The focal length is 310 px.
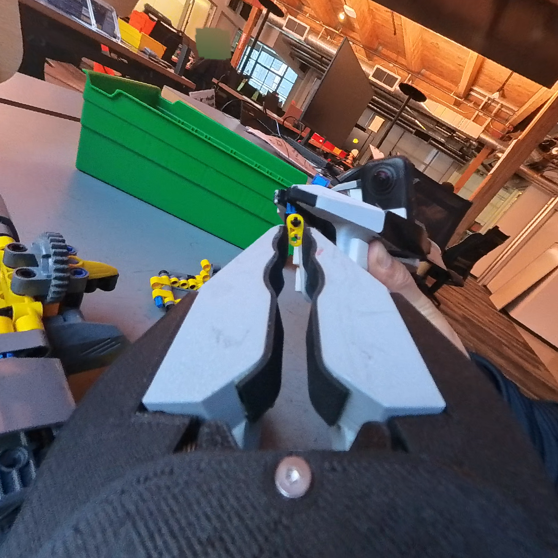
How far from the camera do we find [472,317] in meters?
3.799

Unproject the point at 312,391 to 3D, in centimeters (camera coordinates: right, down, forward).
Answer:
(0.9, 2.9, 8.1)

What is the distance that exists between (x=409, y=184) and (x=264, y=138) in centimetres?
51.8

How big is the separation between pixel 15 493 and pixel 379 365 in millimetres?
99

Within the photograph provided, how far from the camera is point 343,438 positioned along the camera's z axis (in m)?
0.224

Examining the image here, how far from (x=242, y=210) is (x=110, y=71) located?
108.14 inches

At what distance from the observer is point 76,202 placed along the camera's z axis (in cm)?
30.0

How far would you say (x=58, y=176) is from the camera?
321mm

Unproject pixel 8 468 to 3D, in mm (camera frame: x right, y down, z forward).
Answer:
(-74, 52, 92)

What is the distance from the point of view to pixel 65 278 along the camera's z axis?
0.124 meters

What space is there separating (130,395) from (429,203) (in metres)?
1.930

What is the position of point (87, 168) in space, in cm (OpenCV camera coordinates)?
(-21.3, -12.5, 35.0)

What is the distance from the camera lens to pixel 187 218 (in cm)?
37.9

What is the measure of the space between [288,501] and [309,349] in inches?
1.46

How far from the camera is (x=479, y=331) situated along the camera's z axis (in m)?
3.401

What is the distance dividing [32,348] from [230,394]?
0.263ft

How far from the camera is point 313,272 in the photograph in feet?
0.354

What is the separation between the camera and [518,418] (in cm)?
27.2
